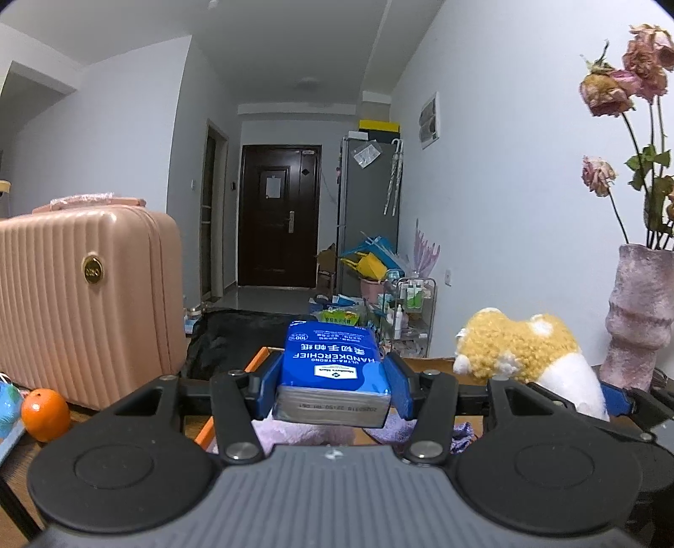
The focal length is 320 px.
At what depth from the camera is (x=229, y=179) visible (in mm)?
3900

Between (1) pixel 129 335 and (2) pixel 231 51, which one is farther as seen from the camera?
(2) pixel 231 51

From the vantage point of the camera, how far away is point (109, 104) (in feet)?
6.538

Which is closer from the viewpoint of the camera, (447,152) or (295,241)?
(447,152)

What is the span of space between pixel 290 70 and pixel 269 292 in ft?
9.816

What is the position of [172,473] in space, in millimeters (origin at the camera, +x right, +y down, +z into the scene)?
(-32, 37, 47)

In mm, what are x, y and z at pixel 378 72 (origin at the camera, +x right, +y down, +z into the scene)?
(435, -2143, 2696)

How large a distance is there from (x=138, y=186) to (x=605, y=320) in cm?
297.1

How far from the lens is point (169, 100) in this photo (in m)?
2.067

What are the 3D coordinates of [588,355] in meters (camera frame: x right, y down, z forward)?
(0.689, 0.201, 0.637)

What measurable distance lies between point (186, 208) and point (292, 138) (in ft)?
7.445

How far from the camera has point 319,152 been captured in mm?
4353

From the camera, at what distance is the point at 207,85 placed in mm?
2651

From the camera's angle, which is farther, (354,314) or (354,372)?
(354,314)

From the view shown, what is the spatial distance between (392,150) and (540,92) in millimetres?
2036

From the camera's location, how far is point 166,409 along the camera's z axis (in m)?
0.073

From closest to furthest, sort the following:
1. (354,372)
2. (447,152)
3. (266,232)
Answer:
(354,372), (447,152), (266,232)

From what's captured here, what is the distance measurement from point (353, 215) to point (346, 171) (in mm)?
409

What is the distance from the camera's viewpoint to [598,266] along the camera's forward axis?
2.030 feet

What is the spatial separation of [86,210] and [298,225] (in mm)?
4389

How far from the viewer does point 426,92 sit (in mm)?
1961

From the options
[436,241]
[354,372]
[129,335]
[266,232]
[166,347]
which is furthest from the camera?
[266,232]

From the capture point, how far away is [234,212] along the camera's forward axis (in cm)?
425.3
